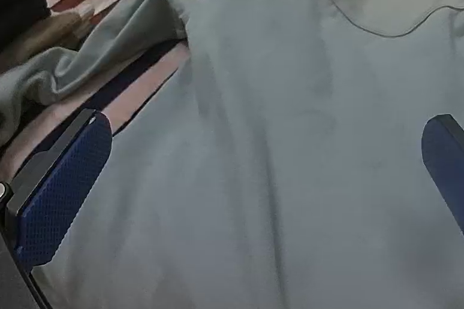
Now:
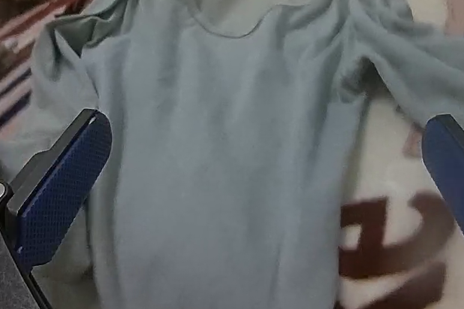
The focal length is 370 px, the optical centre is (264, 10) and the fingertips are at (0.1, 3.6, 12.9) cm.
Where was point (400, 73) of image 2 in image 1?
out of view
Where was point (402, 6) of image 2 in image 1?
out of view
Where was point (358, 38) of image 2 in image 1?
out of view
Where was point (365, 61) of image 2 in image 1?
out of view
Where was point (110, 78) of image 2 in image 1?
[229, 66]
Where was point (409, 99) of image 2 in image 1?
out of view
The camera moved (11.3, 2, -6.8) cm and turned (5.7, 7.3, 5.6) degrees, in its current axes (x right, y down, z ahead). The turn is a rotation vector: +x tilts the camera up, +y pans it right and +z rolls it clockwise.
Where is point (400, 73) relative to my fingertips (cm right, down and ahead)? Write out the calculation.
In image 1: out of view, so can't triangulate
Depth ≈ 24.6 cm
Right of the camera ≈ 9.6 cm
Down from the camera ≈ 4.5 cm
From the fingertips = (right, down, depth) - fingertips = (9.6, 4.5, 24.6) - (0.1, 3.6, 12.9) = (9.5, 0.9, 11.7) cm
Between the fingers? no
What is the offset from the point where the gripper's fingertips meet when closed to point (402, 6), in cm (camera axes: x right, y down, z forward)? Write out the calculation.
In image 1: out of view, so can't triangulate
Depth ≈ 34.6 cm
Right of the camera ≈ 13.6 cm
Down from the camera ≈ -0.4 cm
From the fingertips = (right, down, depth) - fingertips = (13.6, -0.4, 34.6) - (0.1, 3.6, 12.9) = (13.5, -4.0, 21.7) cm
Between the fingers? no
